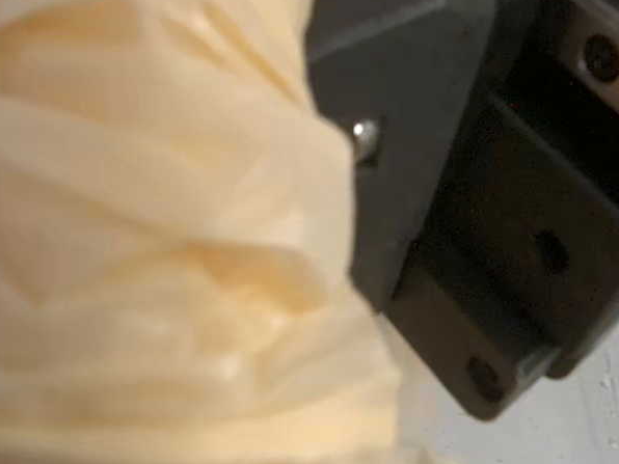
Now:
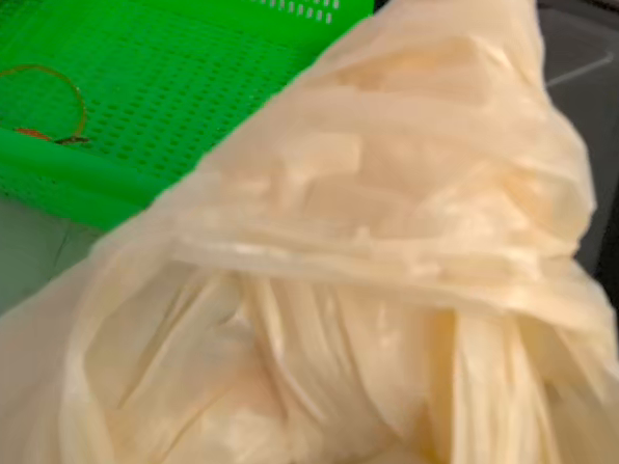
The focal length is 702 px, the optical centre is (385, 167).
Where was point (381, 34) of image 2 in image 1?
moved
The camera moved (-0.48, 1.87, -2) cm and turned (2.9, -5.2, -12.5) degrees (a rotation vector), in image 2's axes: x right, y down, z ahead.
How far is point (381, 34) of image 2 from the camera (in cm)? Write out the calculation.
Same point in image 1: it moved, so can't triangulate
Depth ≈ 10.1 cm
